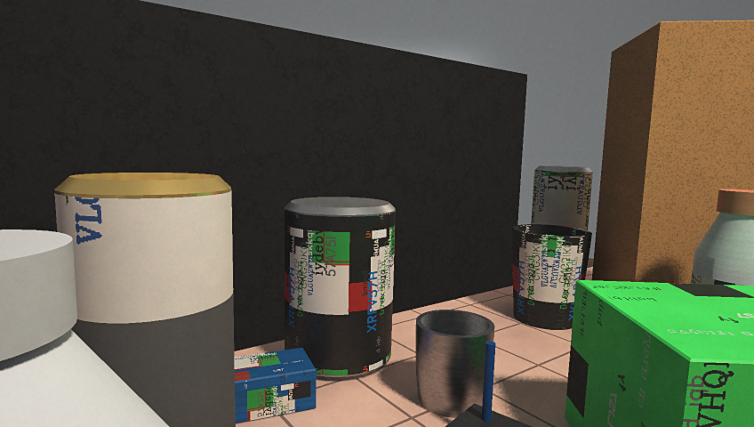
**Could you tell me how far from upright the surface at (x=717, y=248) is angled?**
~23 deg

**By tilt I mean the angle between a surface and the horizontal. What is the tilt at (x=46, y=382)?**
~57 deg

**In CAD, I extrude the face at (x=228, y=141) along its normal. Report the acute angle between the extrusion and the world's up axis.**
~90 deg

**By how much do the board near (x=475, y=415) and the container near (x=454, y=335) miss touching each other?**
~8 mm

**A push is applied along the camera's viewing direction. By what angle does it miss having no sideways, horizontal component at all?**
~82 deg

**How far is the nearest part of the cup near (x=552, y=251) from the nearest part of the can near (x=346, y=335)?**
~128 mm

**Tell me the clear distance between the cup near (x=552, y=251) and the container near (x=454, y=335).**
~124 mm

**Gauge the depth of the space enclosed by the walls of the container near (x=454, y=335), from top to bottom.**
~38 mm

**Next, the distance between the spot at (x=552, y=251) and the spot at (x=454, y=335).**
~166 mm

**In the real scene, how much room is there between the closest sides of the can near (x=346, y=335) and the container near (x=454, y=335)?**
~29 mm

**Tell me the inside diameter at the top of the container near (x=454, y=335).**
~39 mm

